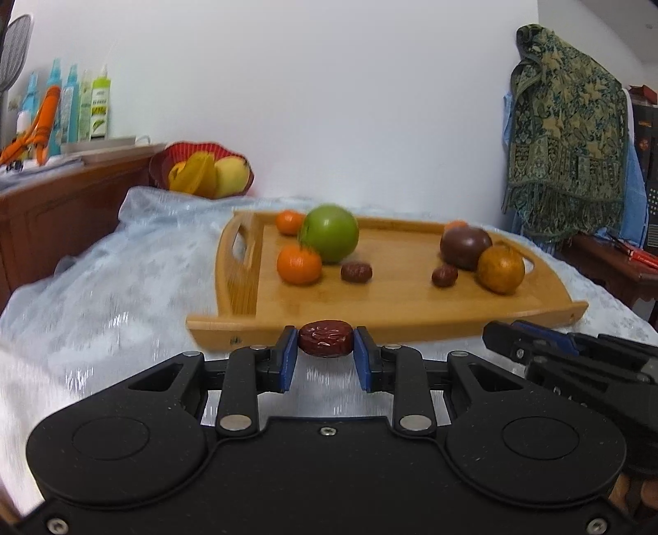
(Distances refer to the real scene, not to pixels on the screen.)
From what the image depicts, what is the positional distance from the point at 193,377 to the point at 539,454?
3.60 inches

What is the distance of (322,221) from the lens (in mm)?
296

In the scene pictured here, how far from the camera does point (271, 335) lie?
0.187m

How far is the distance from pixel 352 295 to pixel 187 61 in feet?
2.368

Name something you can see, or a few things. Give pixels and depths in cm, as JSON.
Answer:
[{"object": "red date", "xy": [325, 338], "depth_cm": 14.6}]

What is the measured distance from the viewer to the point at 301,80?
25.67 inches

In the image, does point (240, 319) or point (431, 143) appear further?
point (431, 143)

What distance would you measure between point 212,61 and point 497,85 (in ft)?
2.556

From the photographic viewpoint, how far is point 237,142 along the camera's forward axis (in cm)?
69.3

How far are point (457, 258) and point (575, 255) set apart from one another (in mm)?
608

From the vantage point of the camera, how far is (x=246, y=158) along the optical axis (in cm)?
64.6

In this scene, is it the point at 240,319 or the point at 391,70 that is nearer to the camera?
the point at 240,319

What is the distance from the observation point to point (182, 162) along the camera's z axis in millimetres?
543

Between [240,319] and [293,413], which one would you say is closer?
[293,413]

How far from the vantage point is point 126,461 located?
0.040 meters

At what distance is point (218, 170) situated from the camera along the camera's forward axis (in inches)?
20.81

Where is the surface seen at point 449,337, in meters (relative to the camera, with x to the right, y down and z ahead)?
(0.093, 0.060, 0.216)

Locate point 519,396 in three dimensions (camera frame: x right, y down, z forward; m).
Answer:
(0.049, 0.035, 0.062)
